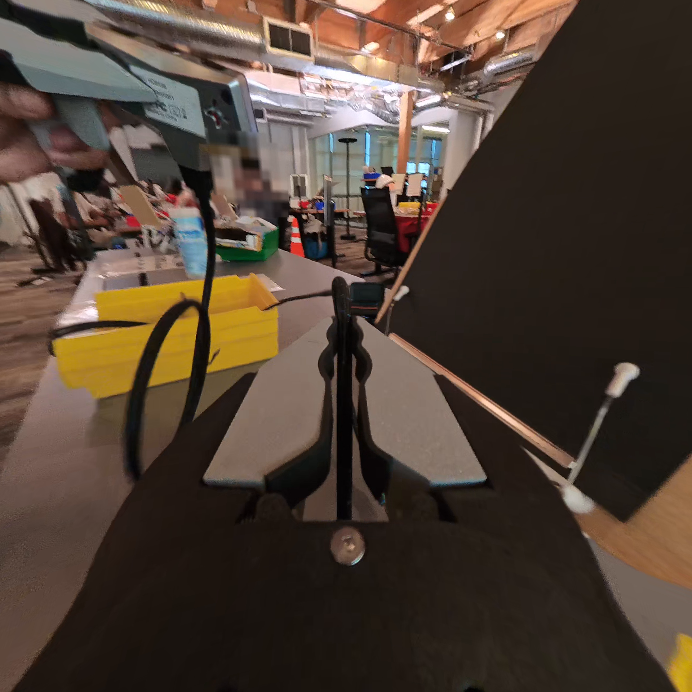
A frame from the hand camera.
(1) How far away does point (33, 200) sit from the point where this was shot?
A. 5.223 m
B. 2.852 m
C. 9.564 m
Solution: B. 2.852 m
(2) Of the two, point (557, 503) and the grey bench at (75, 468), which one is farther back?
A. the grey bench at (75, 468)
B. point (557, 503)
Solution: A. the grey bench at (75, 468)
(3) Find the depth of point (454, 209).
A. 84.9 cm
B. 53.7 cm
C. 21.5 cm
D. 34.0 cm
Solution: D. 34.0 cm
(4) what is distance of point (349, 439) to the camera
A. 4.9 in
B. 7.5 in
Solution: A. 4.9 in
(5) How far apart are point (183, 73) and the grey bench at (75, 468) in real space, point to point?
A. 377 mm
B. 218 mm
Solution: A. 377 mm
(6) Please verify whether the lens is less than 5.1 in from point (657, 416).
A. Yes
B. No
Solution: B. No
